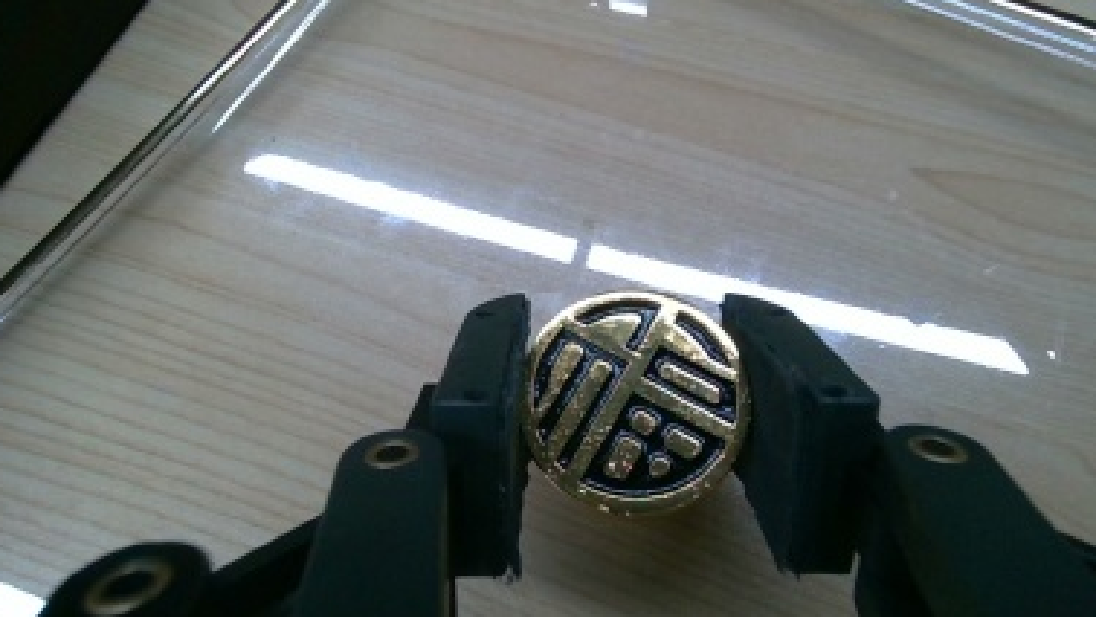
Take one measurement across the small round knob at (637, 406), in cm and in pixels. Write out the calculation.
True size ~ 2.8 cm
Edge pixels: (637, 294), (637, 514)
Size in the image = 514 - 294 = 220 px
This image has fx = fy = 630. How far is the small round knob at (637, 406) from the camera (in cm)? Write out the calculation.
Depth = focal length * true size / size in the image = 630 * 2.8 / 220 = 8.0 cm
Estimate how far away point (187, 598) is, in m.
0.05
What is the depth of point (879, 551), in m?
0.07
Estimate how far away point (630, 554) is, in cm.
11.4
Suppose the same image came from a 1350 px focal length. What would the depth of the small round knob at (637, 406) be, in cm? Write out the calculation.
Depth = focal length * true size / size in the image = 1350 * 2.8 / 220 = 17.2 cm
